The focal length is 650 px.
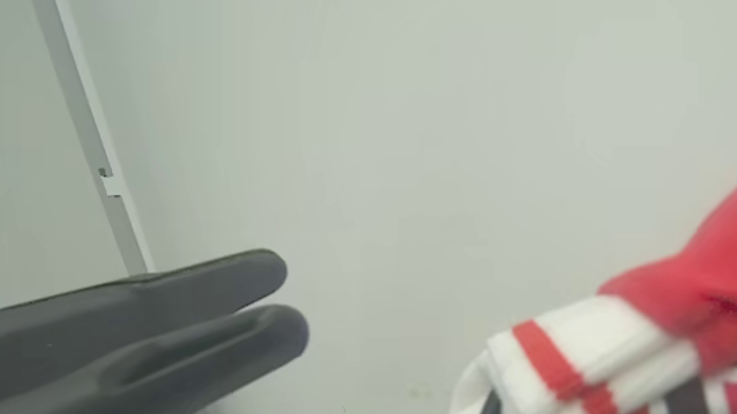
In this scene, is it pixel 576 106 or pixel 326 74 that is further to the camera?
pixel 326 74

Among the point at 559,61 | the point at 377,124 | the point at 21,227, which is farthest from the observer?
the point at 21,227

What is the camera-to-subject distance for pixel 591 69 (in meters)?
0.56

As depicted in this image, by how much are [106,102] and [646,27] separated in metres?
0.65

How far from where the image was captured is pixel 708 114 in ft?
1.67

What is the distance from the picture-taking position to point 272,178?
80.1 cm

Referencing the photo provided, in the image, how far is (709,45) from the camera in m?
0.49

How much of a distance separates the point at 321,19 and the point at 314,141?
12.9 centimetres

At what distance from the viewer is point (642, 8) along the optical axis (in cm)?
51.5

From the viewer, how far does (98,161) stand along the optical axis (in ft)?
2.94

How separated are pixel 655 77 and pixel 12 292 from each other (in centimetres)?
71.6

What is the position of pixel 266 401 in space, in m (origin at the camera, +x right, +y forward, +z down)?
(-0.145, 0.953, 0.278)

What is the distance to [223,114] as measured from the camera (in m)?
0.80

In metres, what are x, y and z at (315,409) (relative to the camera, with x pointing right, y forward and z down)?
(-0.075, 0.910, 0.281)

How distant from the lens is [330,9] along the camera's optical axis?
26.87 inches

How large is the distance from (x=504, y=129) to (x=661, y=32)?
16.9cm

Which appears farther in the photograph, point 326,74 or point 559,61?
point 326,74

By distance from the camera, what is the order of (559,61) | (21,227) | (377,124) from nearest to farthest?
(559,61) → (377,124) → (21,227)

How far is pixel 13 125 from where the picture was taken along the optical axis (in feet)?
2.69

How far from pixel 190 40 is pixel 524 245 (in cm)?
43.0

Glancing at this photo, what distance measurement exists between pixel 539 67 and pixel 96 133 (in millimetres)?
569

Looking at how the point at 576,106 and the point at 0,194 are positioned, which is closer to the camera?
the point at 576,106

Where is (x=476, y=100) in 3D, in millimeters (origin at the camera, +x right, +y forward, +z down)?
(101, 626, -100)
